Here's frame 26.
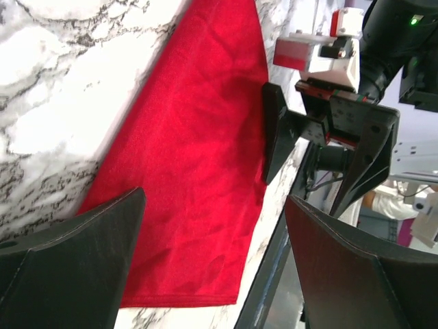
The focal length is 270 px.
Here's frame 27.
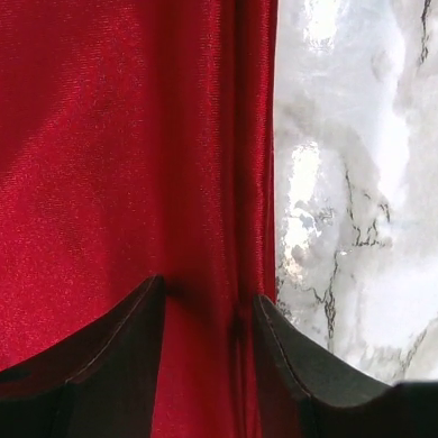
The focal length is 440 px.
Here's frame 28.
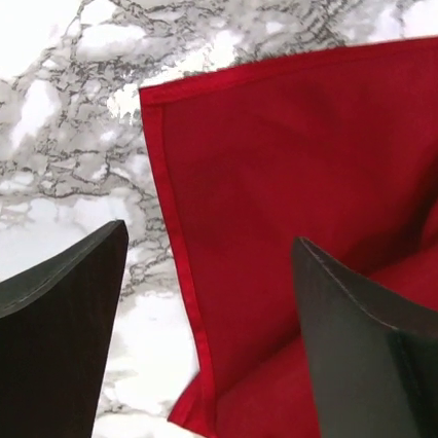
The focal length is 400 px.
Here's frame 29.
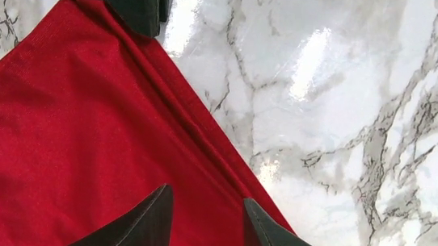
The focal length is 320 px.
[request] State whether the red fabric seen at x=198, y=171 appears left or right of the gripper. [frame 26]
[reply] Left
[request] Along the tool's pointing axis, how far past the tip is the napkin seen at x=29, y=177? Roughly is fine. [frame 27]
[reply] 25 millimeters
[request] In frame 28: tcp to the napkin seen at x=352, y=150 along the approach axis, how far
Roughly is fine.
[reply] 62 millimeters
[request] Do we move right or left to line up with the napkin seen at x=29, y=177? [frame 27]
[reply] Left
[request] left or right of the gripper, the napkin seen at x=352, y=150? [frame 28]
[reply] Right
